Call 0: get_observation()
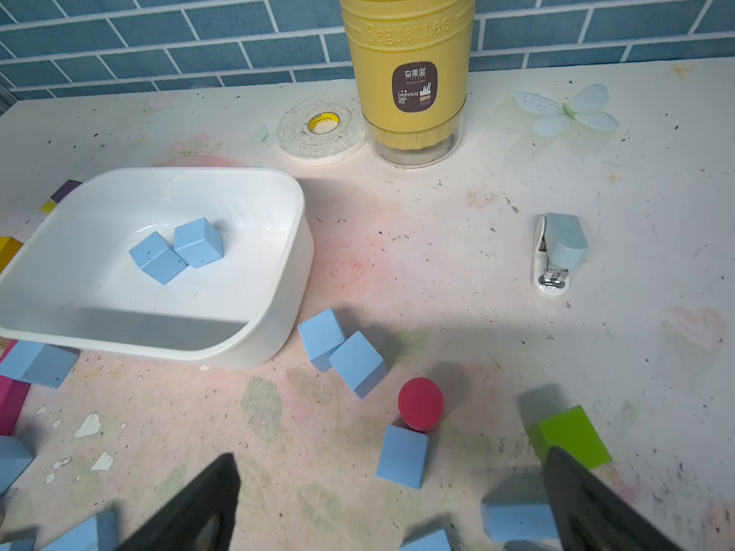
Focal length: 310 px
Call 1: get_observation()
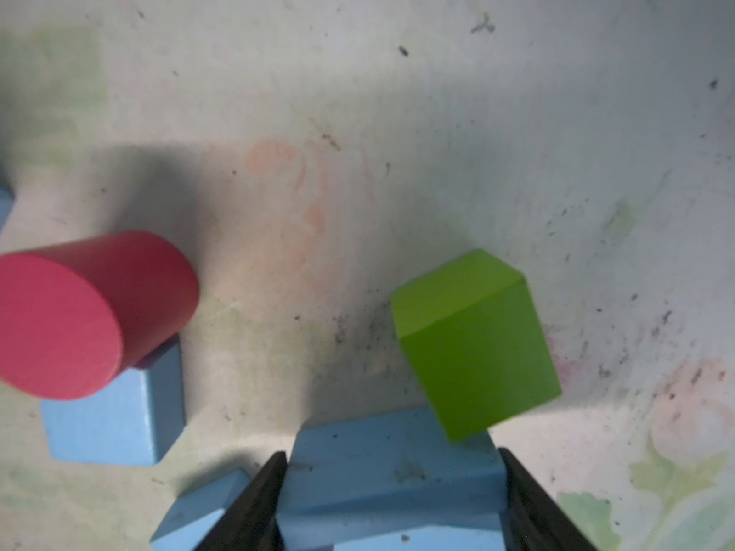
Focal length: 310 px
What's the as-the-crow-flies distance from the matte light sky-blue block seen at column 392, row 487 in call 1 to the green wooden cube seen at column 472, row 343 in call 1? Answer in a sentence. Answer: A straight line from the matte light sky-blue block seen at column 392, row 487 in call 1 to the green wooden cube seen at column 472, row 343 in call 1 would be 0.04 m long.
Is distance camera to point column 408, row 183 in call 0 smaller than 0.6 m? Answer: Yep
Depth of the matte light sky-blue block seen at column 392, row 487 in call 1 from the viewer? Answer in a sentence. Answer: The photo places the matte light sky-blue block seen at column 392, row 487 in call 1 at a depth of 0.07 m.
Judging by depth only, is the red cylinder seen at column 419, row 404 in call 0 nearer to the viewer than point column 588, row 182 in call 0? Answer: Yep
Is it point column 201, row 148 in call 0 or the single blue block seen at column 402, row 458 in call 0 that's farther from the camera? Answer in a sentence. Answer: In terms of distance to the camera, between point column 201, row 148 in call 0 and the single blue block seen at column 402, row 458 in call 0 the larger belongs to point column 201, row 148 in call 0.
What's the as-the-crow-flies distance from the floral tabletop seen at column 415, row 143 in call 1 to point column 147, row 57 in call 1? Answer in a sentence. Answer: The floral tabletop seen at column 415, row 143 in call 1 and point column 147, row 57 in call 1 are 0.07 m apart.
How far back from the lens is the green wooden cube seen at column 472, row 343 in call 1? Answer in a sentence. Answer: The depth of the green wooden cube seen at column 472, row 343 in call 1 is 0.07 m.
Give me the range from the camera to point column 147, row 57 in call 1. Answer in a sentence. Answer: The z-distance from the camera to point column 147, row 57 in call 1 is 0.08 m.
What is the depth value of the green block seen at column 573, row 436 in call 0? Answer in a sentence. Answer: From the lens, the green block seen at column 573, row 436 in call 0 is about 0.17 m away.
